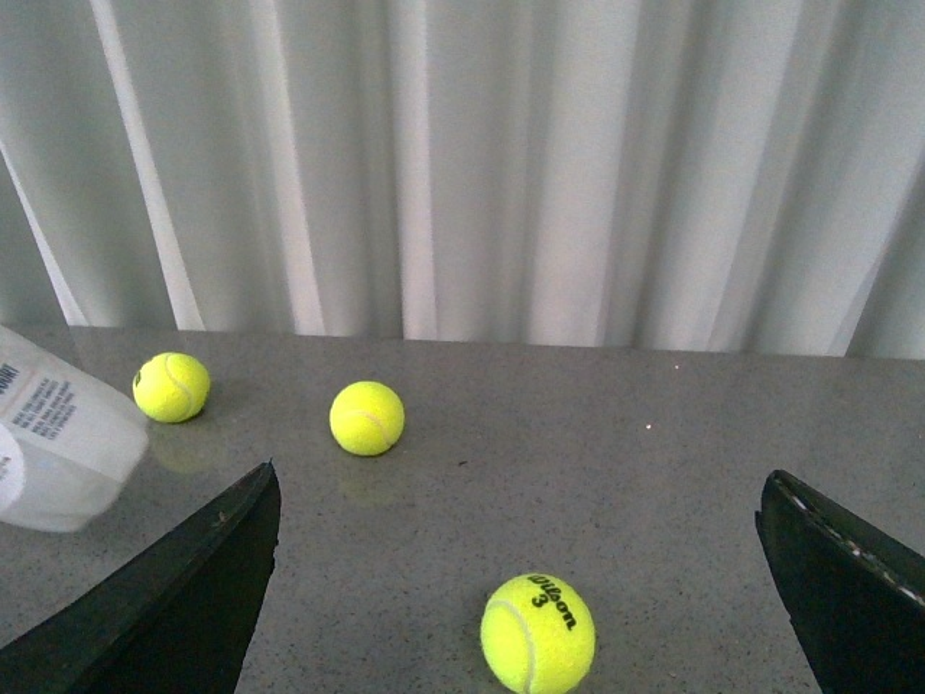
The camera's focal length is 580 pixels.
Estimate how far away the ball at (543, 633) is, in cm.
33.5
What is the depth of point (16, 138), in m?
0.60
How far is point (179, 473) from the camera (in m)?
0.51
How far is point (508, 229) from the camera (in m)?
0.68
